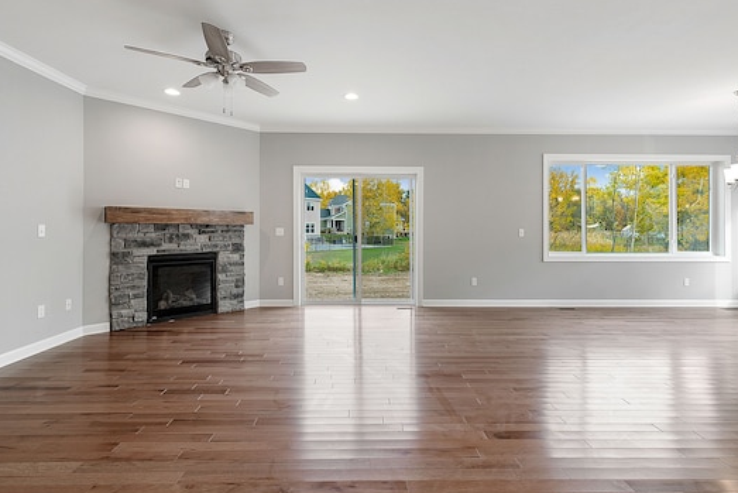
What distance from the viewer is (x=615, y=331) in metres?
4.95

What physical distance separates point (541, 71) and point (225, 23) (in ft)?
9.76

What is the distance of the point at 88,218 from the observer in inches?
187

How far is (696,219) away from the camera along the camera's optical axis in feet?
21.7

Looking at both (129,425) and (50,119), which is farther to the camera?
(50,119)

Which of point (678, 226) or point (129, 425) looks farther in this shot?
point (678, 226)

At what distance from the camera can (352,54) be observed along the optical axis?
3.62 meters

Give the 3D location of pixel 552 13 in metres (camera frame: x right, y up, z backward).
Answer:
(1.34, 1.70, -2.91)

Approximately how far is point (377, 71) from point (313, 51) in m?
0.74

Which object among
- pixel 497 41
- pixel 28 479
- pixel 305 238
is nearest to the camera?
pixel 28 479

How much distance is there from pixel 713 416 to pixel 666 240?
15.7 ft

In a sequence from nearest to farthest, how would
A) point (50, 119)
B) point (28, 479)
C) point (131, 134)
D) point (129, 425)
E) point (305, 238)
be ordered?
point (28, 479), point (129, 425), point (50, 119), point (131, 134), point (305, 238)

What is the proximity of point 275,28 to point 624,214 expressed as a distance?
6097 millimetres

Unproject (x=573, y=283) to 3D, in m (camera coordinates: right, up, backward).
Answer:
(3.21, -0.56, -6.50)

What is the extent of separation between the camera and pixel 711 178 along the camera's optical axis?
6.55 metres

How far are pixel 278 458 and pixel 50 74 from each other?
4390 millimetres

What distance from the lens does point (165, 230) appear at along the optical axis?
17.6 feet

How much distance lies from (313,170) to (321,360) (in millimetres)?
3380

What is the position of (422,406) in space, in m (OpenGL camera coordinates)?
(0.37, -1.09, -2.89)

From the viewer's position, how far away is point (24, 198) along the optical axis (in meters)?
3.88

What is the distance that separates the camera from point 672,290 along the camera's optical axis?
648cm

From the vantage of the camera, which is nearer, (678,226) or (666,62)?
(666,62)

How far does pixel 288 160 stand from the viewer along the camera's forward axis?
6.34m
